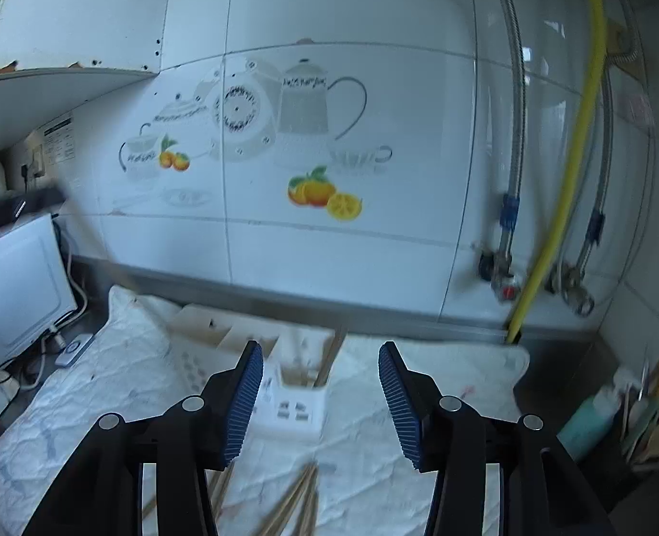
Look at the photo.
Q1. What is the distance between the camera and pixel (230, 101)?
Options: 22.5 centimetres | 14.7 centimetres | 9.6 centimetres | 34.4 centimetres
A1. 34.4 centimetres

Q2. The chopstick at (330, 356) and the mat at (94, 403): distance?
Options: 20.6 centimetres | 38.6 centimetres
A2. 38.6 centimetres

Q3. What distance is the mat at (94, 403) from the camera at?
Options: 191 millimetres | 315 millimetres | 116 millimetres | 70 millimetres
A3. 315 millimetres

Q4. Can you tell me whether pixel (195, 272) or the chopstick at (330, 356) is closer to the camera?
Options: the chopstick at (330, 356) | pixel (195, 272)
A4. the chopstick at (330, 356)

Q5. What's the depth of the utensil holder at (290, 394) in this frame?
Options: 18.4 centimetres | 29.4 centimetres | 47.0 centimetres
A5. 29.4 centimetres

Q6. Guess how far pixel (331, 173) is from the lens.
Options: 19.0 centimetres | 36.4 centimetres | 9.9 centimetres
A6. 36.4 centimetres

